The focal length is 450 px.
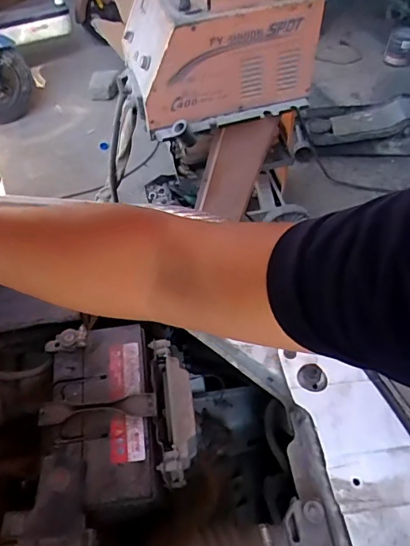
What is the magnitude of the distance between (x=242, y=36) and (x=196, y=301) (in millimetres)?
1030

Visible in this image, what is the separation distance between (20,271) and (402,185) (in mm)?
1937

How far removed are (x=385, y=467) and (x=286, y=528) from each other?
138 millimetres

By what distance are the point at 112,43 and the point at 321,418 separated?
7.825 feet

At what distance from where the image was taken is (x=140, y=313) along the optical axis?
36.6 centimetres

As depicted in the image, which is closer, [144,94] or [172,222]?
[172,222]

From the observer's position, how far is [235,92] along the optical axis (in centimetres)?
124.3

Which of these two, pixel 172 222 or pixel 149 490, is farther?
pixel 149 490

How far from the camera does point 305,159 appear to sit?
2.02 meters

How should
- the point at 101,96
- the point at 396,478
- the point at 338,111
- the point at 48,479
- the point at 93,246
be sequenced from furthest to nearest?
the point at 101,96
the point at 338,111
the point at 396,478
the point at 48,479
the point at 93,246

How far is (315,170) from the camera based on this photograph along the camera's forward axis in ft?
6.41

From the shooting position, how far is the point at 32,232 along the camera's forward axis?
372 millimetres

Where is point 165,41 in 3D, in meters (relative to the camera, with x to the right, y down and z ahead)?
(-0.102, -0.577, 1.140)

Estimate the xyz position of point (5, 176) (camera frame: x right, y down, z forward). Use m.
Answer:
(-0.939, -0.450, 2.078)

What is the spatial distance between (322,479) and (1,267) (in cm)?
42.7

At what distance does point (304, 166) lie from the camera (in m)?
1.97

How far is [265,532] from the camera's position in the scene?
1.695 ft

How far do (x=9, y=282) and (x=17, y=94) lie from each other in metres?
2.42

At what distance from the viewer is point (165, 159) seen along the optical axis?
2.04m

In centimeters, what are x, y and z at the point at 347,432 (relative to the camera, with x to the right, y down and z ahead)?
(17.2, 19.5, 55.1)

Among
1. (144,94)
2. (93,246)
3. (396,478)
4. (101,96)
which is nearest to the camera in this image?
(93,246)

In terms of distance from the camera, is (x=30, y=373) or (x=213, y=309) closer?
(x=213, y=309)

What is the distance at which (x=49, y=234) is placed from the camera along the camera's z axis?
366mm
